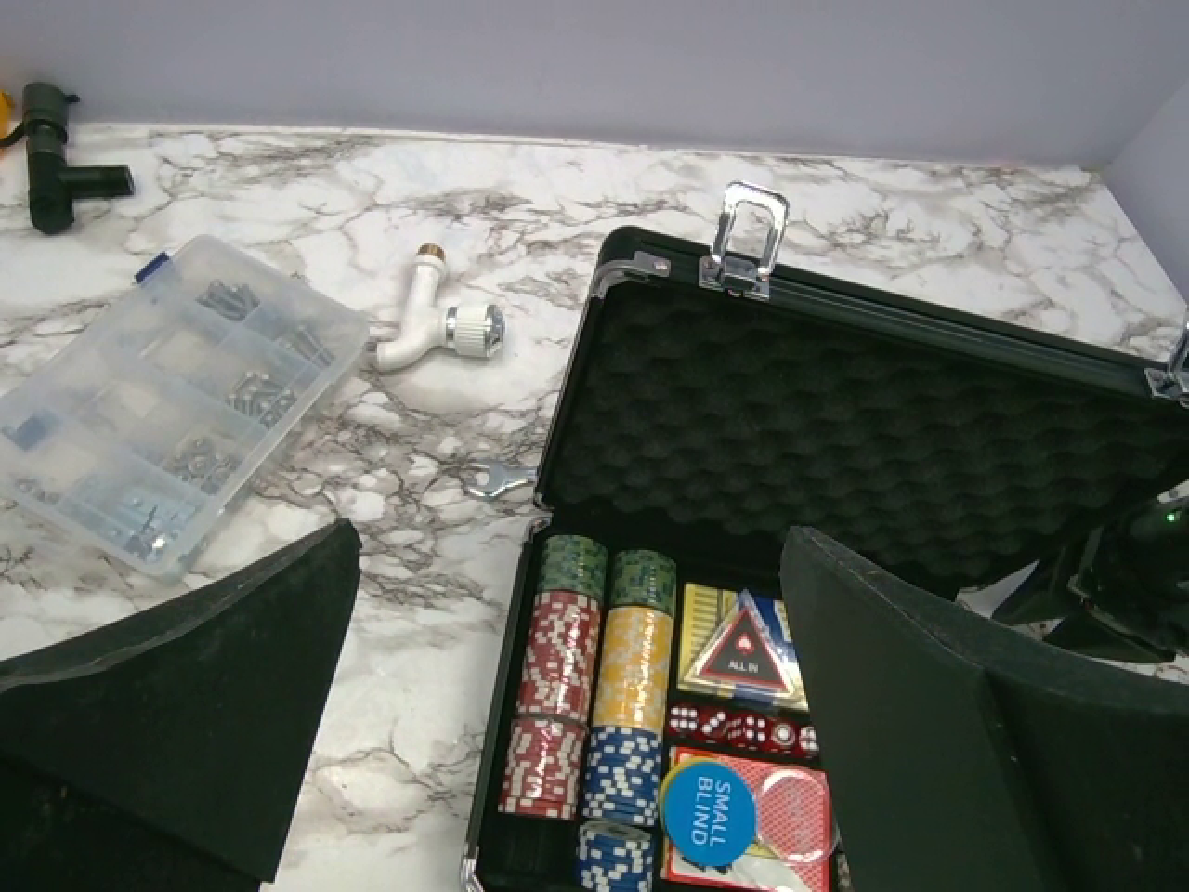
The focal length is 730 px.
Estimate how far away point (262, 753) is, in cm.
10.9
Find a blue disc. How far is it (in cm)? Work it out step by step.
Position in the image: (708, 809)
Opposite edges: (664, 821), (754, 808)
Apparent size = √((754 − 664)² + (821 − 808)²) = 91 px
True size ≈ 4.9 cm
Depth = focal length × true size ÷ apparent size = 730 × 4.9 ÷ 91 = 39.3 cm
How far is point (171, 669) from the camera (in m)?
0.086
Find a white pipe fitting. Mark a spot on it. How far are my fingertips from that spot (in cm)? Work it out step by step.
Where the fingertips would meet: at (568, 546), depth ≈ 14.9 cm
White pipe fitting: at (469, 329), depth ≈ 50.4 cm
Forward = object depth − fingertip depth = 50.4 − 14.9 = 35.5 cm
Right of the fingertips ≈ -8.4 cm
Down from the fingertips ≈ -10.5 cm
Straight-line distance = √(forward² + right² + down²) = √(35.5² + (-8.4)² + (-10.5)²) = 38.0 cm
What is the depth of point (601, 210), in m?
0.630
